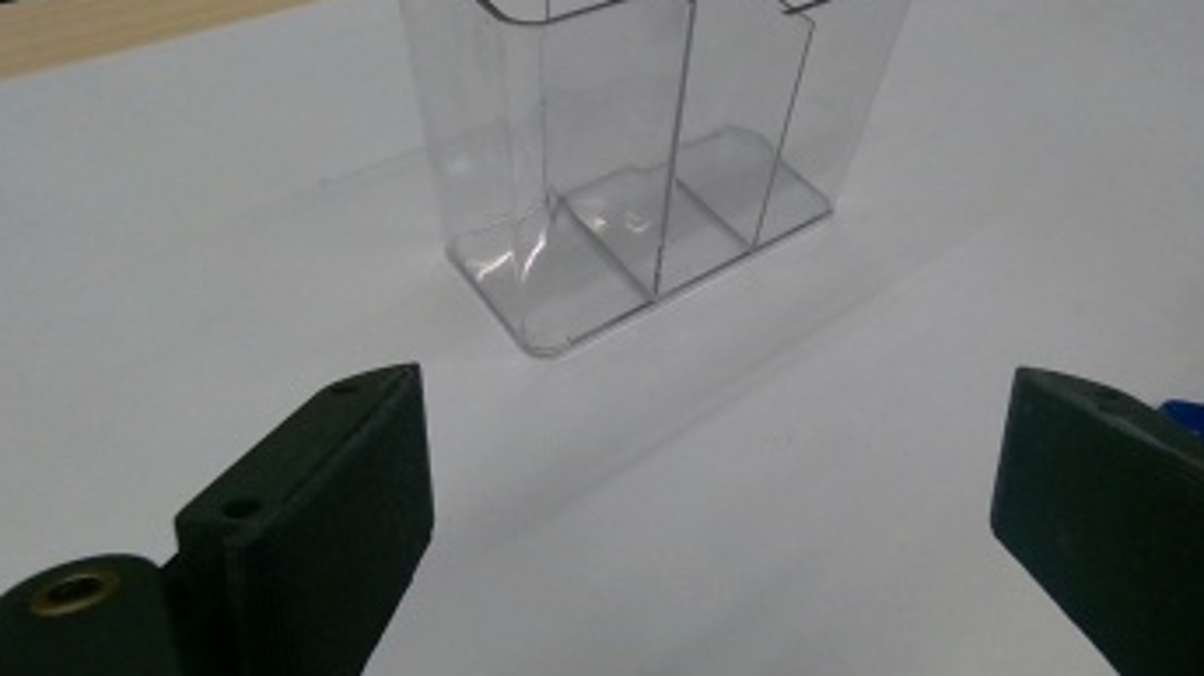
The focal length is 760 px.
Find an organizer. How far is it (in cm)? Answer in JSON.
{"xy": [645, 113], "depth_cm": 17.6}
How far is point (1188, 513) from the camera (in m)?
0.074
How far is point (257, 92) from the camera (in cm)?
28.2
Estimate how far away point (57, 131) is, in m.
0.261
